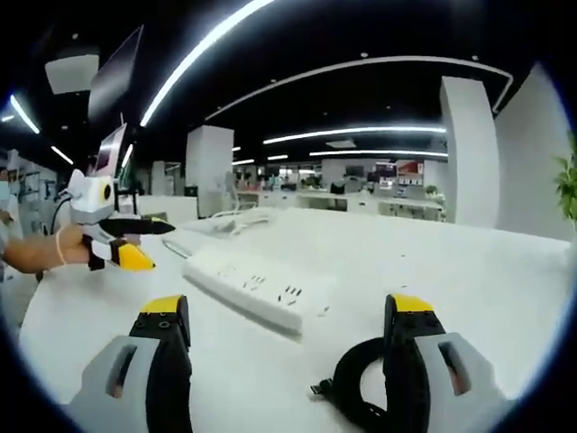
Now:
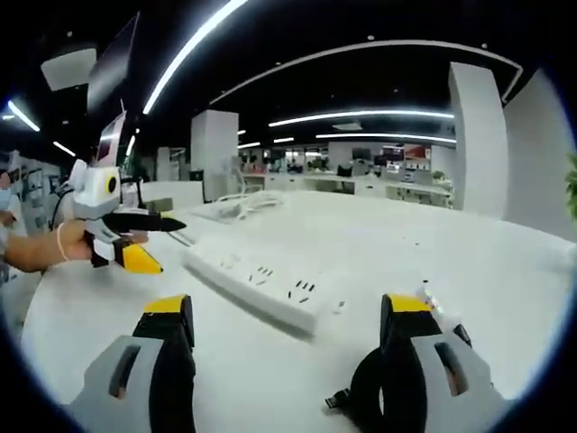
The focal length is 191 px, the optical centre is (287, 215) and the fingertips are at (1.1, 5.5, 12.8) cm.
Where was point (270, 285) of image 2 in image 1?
[262, 291]
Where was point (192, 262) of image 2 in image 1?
[189, 273]
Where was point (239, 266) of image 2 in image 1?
[233, 275]
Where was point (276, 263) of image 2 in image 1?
[268, 272]
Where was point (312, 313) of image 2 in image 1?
[299, 314]
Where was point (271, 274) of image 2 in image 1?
[263, 281]
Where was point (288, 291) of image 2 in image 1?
[277, 296]
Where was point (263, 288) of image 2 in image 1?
[255, 293]
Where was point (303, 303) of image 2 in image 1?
[291, 305]
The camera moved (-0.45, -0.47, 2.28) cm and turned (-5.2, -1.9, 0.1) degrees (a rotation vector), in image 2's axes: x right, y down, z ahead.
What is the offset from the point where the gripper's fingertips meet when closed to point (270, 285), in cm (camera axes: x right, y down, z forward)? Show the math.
In image 1: (262, 291)
Lens distortion: too large to triangulate
Estimated depth ≈ 16.6 cm
Right of the camera ≈ -1.5 cm
Down from the camera ≈ 6.4 cm
Offset = (right, down, depth) - fingertips = (-1.5, 6.4, 16.6) - (1.1, 5.5, 12.8) = (-2.6, 0.9, 3.8) cm
Between the fingers? no
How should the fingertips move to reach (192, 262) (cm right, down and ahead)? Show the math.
In image 1: (189, 273)
Lens distortion: too large to triangulate
Estimated depth ≈ 22.2 cm
Right of the camera ≈ -12.3 cm
Down from the camera ≈ 6.2 cm
Offset = (right, down, depth) - fingertips = (-12.3, 6.2, 22.2) - (1.1, 5.5, 12.8) = (-13.4, 0.7, 9.4) cm
Between the fingers? no
